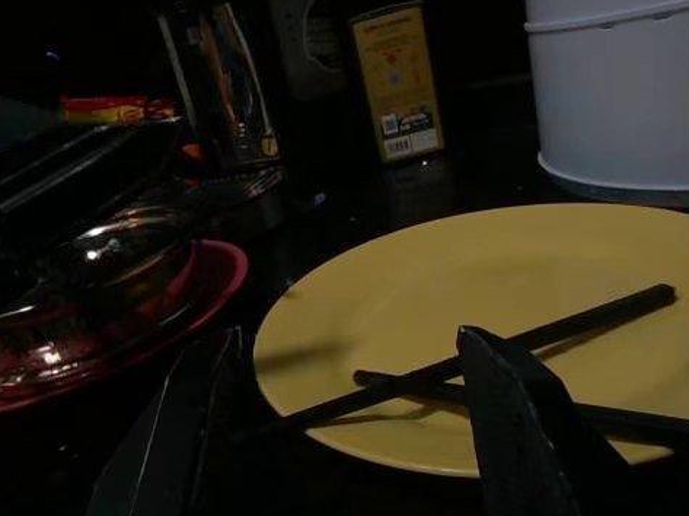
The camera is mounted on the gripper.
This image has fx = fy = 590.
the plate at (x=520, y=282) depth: 299 millimeters
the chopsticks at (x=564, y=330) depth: 238 millimeters
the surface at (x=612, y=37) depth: 335 millimeters
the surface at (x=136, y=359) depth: 291 millimeters
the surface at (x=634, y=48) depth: 329 millimeters
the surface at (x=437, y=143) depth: 583 millimeters
